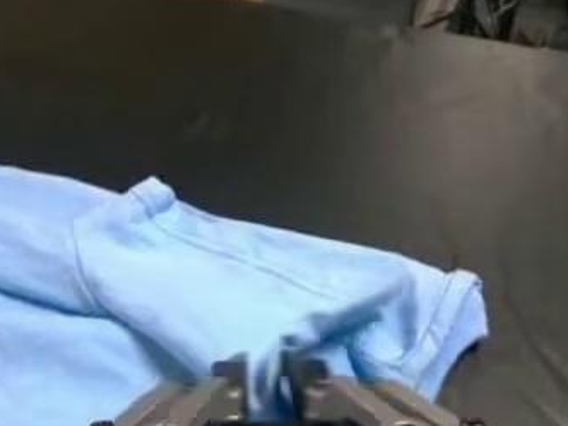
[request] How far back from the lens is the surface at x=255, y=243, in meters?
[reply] about 0.296 meters
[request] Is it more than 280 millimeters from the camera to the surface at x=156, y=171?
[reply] yes
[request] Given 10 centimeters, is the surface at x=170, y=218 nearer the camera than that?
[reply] no
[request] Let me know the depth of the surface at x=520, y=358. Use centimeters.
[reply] about 27.3 centimeters
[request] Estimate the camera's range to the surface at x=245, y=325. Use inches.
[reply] about 9.9 inches
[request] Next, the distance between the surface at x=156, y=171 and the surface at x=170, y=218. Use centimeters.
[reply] about 6.9 centimeters
